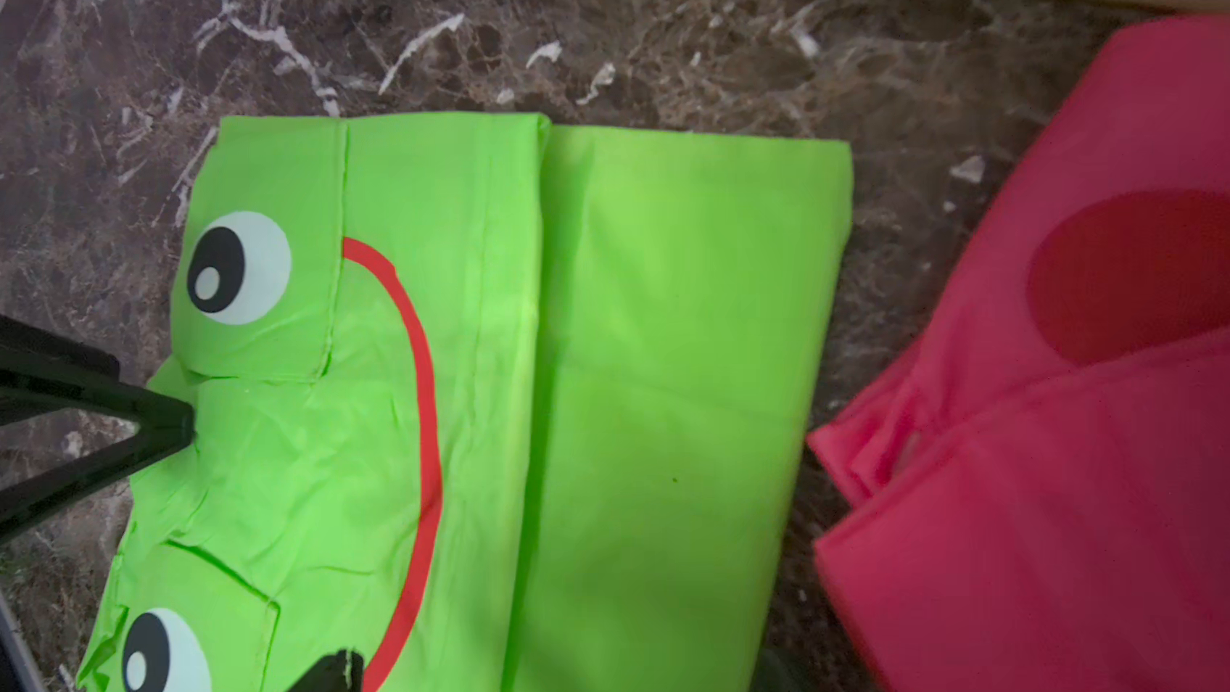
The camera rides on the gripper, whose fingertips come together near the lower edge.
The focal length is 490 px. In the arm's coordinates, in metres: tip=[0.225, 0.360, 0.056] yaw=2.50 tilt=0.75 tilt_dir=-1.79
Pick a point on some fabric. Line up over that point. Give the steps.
Fabric: at (500, 318)
Going straight down, the gripper lands at: (582, 653)
Gap right in the image ~ -0.018 m
Gap up in the image ~ 0.075 m
Image right, in the arm's axes = (cos(yaw), sin(yaw)) = (cos(2.50), sin(2.50)) = (-0.801, 0.598)
Image up, in the arm's axes = (-sin(yaw), cos(yaw)) = (-0.598, -0.801)
Move = gap right * image right + gap up * image up = -0.018 * (-0.801, 0.598) + 0.075 * (-0.598, -0.801) = (-0.030, -0.071) m
Target = tip + move = (0.225, 0.360) + (-0.030, -0.071) = (0.195, 0.289) m
Distance to move = sqrt((-0.030)**2 + (-0.071)**2) = 0.077 m
Lined up before moving (within 0.02 m)? 0.077 >= 0.02, so no
